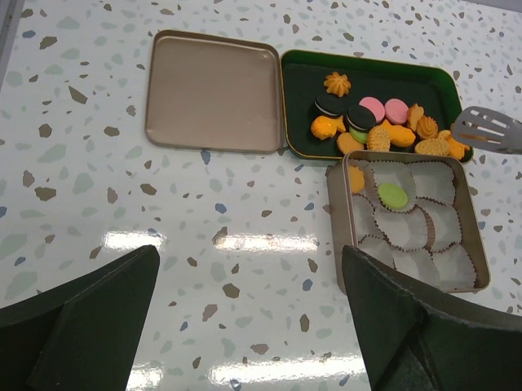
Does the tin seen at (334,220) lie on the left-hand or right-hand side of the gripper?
Right
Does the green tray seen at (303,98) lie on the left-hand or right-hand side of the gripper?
Right
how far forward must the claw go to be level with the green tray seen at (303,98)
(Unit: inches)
About 14.1 in
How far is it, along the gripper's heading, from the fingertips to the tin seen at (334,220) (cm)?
About 17.9 cm
